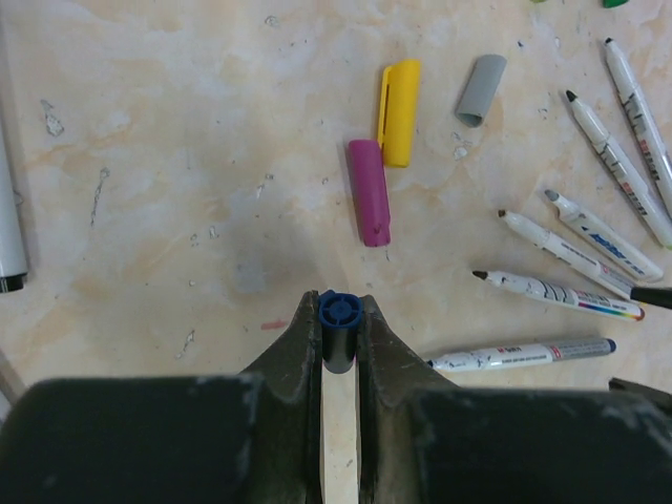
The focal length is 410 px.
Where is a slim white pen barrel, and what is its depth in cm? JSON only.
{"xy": [13, 256], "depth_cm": 11.4}
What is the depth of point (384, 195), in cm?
16.2
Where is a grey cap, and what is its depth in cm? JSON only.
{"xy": [475, 104], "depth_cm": 17.6}
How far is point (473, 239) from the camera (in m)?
0.194
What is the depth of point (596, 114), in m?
0.220
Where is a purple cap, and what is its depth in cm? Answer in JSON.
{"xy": [370, 186], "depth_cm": 15.8}
